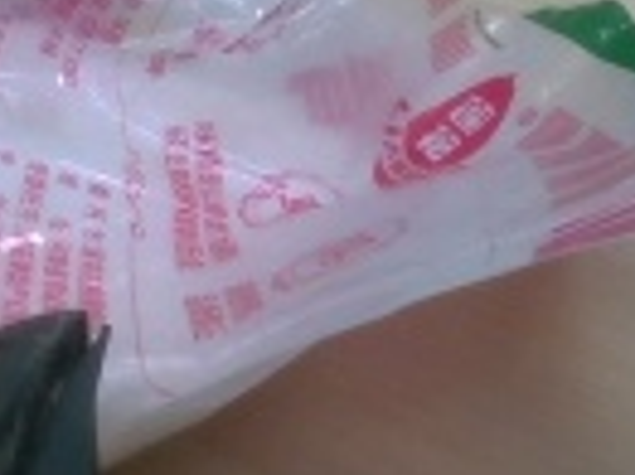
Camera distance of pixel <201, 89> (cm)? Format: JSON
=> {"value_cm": 18.5}
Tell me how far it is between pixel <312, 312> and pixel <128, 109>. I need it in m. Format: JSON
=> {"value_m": 0.068}
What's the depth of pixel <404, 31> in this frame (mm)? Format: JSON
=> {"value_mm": 184}
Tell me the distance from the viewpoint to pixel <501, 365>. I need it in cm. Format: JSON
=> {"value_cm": 19.6}
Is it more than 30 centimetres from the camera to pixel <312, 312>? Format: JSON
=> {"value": false}
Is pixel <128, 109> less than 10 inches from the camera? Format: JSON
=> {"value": true}
